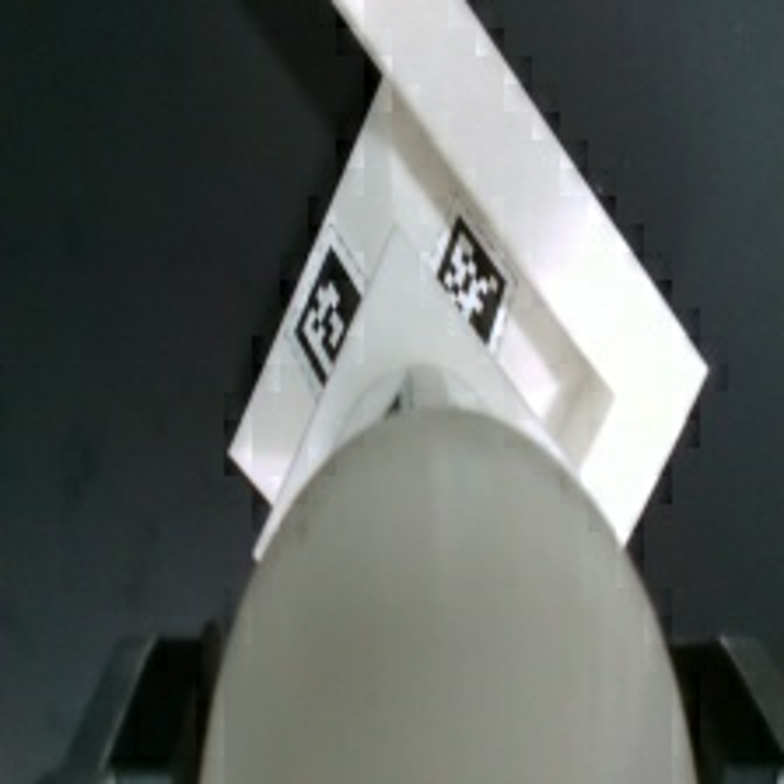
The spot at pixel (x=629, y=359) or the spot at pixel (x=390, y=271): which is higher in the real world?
the spot at pixel (x=390, y=271)

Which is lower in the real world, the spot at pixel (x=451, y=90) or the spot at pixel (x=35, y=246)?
the spot at pixel (x=35, y=246)

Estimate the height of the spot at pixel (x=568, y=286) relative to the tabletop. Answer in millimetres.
31 mm

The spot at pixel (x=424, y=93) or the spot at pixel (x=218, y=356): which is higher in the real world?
the spot at pixel (x=424, y=93)

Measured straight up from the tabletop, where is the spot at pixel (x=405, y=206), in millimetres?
17 mm

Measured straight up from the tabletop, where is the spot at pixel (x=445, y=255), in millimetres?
17 mm

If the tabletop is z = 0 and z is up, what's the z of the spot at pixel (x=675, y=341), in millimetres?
31 mm

